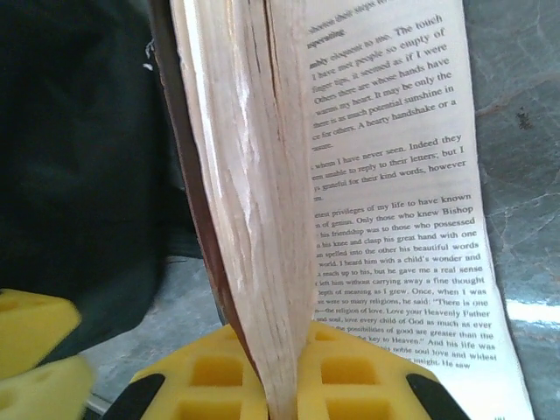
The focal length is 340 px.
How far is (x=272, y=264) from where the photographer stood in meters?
0.062

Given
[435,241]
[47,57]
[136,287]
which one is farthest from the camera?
[136,287]

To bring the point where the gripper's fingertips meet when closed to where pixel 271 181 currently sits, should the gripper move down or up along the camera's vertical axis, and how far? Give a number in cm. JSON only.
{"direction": "up", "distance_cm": 4.0}

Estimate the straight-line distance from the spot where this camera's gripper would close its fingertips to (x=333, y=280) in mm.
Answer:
91

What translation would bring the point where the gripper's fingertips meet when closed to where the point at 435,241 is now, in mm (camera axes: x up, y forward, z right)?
(20, 54, 65)

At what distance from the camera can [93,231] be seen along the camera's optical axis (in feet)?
0.661

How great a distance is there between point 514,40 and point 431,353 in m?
0.134

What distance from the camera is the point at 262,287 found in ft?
0.198

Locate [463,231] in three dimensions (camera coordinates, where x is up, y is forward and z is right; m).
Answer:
(-0.010, 0.141, 0.074)

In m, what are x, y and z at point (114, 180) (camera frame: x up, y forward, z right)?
(0.016, 0.205, -0.102)

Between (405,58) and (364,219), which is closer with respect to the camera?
(405,58)

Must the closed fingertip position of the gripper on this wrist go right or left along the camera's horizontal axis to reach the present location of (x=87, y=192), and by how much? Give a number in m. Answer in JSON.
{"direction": "left", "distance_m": 0.113}

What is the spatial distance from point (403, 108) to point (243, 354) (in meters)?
0.118

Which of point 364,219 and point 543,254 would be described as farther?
point 364,219

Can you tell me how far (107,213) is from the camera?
0.205 meters

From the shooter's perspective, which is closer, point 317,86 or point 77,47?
point 317,86

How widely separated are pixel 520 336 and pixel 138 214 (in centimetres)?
21.1

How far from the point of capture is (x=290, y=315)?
6.6cm

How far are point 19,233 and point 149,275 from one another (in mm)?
84

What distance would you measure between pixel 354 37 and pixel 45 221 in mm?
183

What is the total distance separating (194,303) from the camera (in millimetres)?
253

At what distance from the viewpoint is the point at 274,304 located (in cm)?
6.2

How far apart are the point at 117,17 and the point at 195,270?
0.548ft

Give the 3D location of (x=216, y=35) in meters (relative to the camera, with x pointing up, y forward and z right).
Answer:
(0.025, 0.050, -0.010)

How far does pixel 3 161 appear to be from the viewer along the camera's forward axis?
0.168m

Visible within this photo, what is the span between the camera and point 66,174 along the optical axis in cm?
18.9

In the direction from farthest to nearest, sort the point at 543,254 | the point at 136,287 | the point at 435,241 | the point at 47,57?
the point at 136,287, the point at 47,57, the point at 435,241, the point at 543,254
